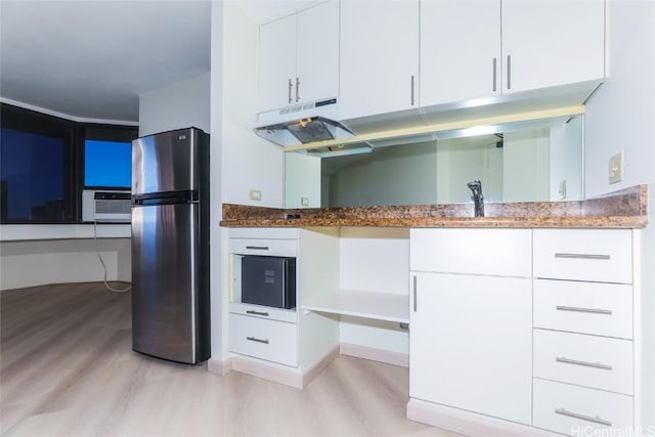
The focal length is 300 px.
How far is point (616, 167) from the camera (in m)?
1.194
